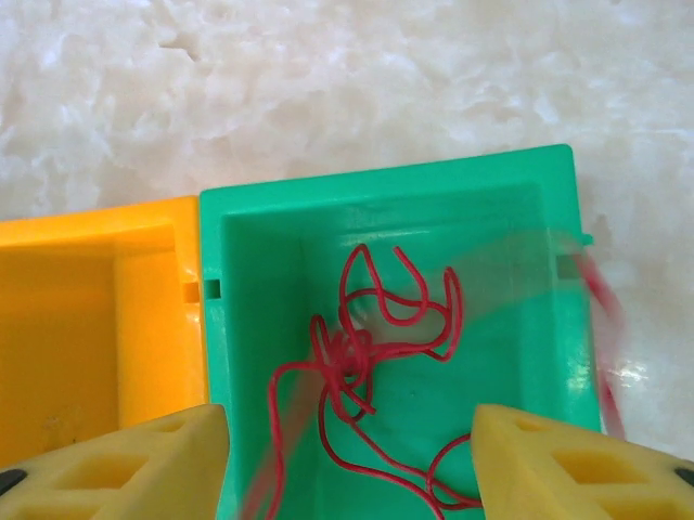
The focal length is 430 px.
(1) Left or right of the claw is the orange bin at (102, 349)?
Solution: Left
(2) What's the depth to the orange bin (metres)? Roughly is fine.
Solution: Roughly 0.24 m
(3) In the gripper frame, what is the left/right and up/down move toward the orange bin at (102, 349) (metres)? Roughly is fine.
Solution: Left: 0.14 m / down: 0.07 m
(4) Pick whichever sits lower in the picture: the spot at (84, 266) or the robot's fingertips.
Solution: The robot's fingertips
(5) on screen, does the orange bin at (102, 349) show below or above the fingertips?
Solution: Above
